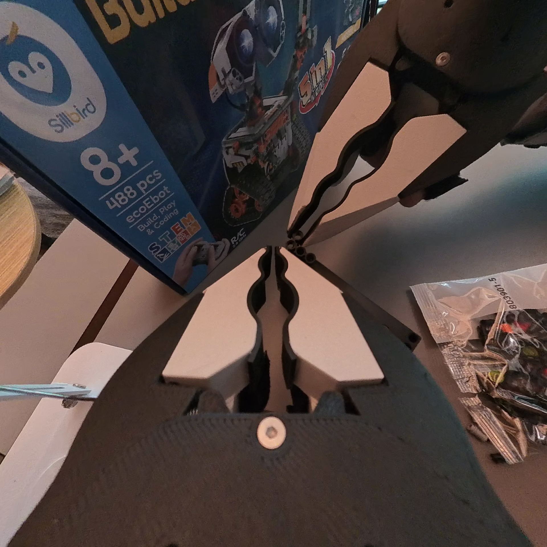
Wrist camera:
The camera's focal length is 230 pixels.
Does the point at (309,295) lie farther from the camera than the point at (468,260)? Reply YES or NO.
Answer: NO
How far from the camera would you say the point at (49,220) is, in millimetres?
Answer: Maybe 1650 mm.
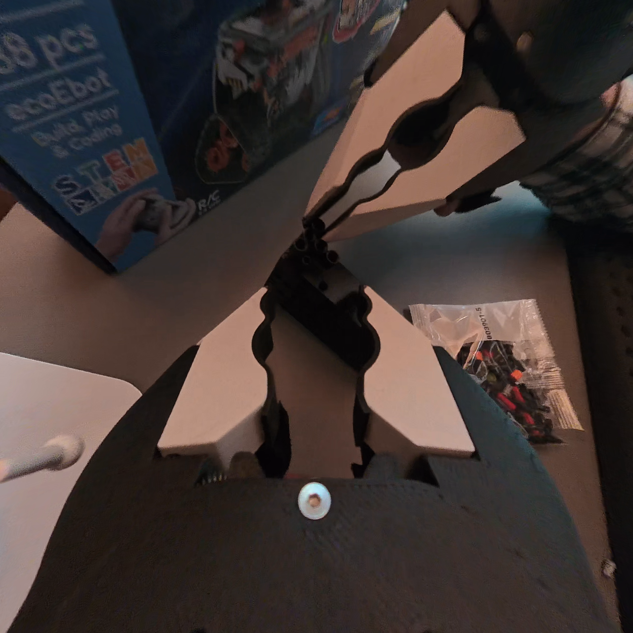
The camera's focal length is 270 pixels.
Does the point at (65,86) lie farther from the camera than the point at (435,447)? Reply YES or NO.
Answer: YES
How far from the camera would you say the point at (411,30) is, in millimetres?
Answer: Maybe 113 mm.
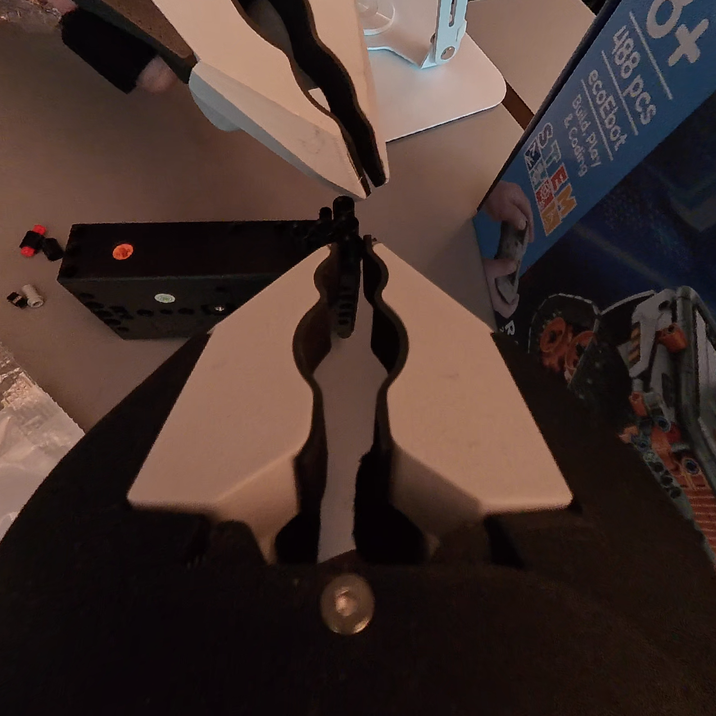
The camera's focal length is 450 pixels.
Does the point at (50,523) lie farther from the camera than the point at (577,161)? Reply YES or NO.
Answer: NO
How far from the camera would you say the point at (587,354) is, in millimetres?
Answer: Maybe 179 mm.
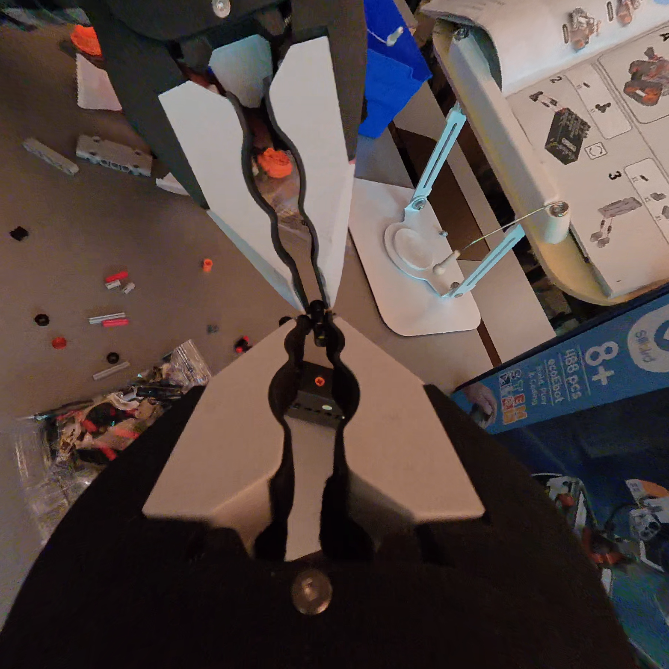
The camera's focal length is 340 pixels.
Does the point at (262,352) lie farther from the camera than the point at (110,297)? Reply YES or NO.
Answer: NO
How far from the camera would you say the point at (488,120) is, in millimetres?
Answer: Maybe 303 mm.
